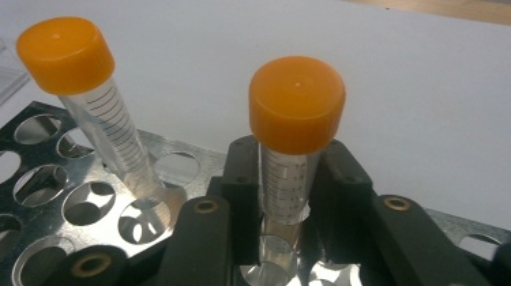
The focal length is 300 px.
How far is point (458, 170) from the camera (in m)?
0.208
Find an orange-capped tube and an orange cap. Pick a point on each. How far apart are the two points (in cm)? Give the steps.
Orange-capped tube: pixel (296, 89), depth ≈ 5.6 cm
Orange cap: pixel (63, 51), depth ≈ 7.4 cm
Gap across the image ≈ 5.9 cm
Depth gap = 7.4 − 5.6 = 1.8 cm
Distance = √(gap across the image² + depth gap²) = √(5.9² + 1.8²) = 6.2 cm
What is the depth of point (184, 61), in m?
0.282
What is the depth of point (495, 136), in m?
0.227
